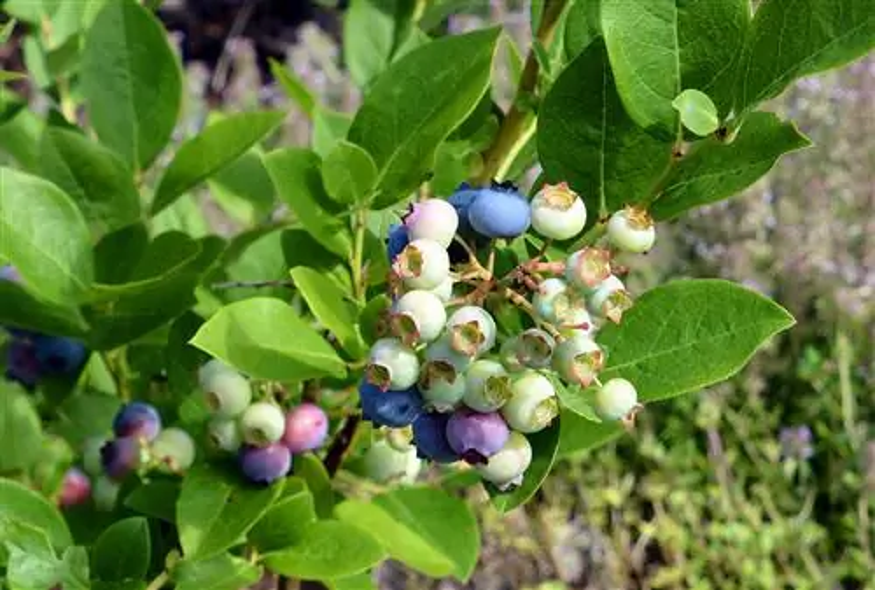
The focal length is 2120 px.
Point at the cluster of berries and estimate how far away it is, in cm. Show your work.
Pixel: (464, 342)
Edge pixels: (398, 471), (580, 198)
Size in the image = sqrt((580 - 398)**2 + (471 - 198)**2) = 328 px
Physical size ~ 6.9 cm
Distance = focal length * physical size / size in the image = 2120 * 6.9 / 328 = 44.6 cm
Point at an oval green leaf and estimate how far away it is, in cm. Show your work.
Pixel: (268, 342)
Edge pixels: (203, 324), (345, 366)
Size in the image = sqrt((345 - 203)**2 + (366 - 324)**2) = 148 px
Physical size ~ 3.4 cm
Distance = focal length * physical size / size in the image = 2120 * 3.4 / 148 = 48.7 cm
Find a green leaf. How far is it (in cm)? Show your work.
Pixel: (688, 337)
Edge pixels: (608, 361), (783, 309)
Size in the image = sqrt((783 - 608)**2 + (361 - 309)**2) = 183 px
Physical size ~ 4.0 cm
Distance = focal length * physical size / size in the image = 2120 * 4.0 / 183 = 46.3 cm
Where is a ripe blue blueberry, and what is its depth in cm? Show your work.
Pixel: (389, 405)
Edge pixels: (361, 400), (420, 410)
Size in the image = sqrt((420 - 361)**2 + (410 - 400)**2) = 60 px
Physical size ~ 1.3 cm
Distance = focal length * physical size / size in the image = 2120 * 1.3 / 60 = 45.9 cm
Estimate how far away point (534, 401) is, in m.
0.442
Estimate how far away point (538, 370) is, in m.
0.446
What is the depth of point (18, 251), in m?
0.530
